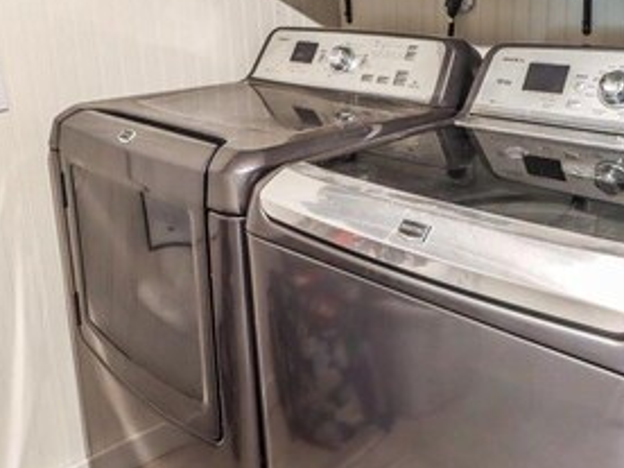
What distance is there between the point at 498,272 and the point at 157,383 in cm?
91

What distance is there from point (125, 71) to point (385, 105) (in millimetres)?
714

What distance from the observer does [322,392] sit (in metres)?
1.18

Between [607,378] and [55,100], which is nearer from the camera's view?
[607,378]

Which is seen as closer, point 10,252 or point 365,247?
point 365,247

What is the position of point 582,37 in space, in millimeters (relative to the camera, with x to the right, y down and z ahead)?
(661, -479, 1629)

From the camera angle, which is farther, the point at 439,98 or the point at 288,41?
the point at 288,41

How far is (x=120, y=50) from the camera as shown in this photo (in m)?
1.88

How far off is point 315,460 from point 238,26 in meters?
1.31

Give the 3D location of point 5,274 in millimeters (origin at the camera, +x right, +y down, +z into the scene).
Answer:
(-714, 84, 1860)

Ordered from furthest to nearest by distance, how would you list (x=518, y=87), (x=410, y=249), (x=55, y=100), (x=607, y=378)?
(x=55, y=100)
(x=518, y=87)
(x=410, y=249)
(x=607, y=378)

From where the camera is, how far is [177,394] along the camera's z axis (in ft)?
4.91

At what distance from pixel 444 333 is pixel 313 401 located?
0.35 m

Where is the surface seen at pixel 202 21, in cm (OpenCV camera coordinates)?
(-30, -60, 200)

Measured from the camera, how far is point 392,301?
100cm

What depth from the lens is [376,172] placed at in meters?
1.19

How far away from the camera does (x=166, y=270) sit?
143 centimetres

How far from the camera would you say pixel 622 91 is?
1.26m

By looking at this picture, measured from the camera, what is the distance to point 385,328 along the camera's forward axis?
102 centimetres

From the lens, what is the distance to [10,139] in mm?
1777

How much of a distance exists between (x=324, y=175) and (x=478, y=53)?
0.81 meters

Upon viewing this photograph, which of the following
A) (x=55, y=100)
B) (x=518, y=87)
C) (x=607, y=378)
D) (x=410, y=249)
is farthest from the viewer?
(x=55, y=100)

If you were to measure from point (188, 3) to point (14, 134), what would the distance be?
1.83 feet
